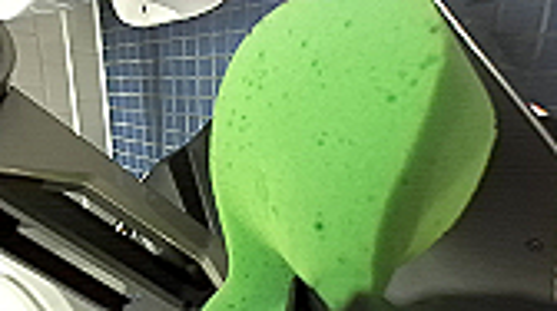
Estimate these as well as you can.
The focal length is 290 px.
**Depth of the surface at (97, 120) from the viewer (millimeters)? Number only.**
1072

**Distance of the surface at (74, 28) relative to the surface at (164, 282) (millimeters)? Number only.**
1090

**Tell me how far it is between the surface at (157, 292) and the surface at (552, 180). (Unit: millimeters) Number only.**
316

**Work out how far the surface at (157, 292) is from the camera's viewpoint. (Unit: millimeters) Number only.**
246

